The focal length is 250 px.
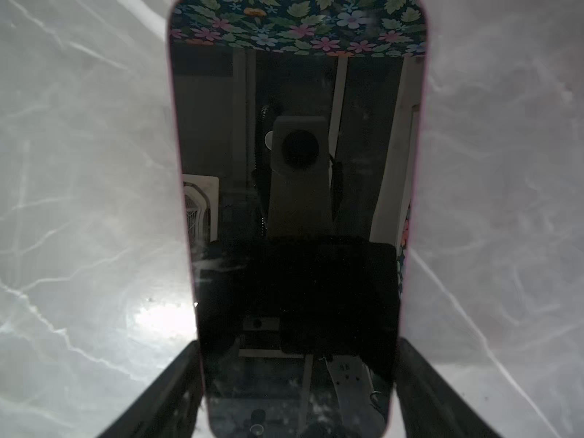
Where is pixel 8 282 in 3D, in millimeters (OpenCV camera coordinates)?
(-102, 21, 90)

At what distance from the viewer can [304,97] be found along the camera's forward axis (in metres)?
0.076

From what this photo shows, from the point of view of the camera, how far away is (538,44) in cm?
7.0

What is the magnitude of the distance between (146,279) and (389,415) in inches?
3.84

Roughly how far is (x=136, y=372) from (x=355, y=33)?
136 millimetres

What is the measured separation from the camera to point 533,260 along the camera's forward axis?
8.5cm

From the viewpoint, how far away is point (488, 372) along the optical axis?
9.6 cm

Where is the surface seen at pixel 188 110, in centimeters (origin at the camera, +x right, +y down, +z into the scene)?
(-3.2, -3.2, 7.5)

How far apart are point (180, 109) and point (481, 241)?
108 millimetres

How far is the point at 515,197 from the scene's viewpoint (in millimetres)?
81

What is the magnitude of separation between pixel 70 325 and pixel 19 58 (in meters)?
0.084

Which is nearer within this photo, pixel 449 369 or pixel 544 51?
pixel 544 51

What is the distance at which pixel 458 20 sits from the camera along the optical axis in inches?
2.71

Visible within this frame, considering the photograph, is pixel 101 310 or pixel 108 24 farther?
pixel 101 310

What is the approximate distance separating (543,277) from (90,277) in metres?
0.162

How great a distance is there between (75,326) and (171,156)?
7.2cm

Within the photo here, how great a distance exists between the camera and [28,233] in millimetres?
86

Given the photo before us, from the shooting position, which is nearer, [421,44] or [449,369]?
[421,44]

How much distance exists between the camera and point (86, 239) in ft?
0.282

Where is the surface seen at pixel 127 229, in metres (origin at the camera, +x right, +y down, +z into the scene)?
(-0.056, 0.003, 0.085)

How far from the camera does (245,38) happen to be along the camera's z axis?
0.071 meters
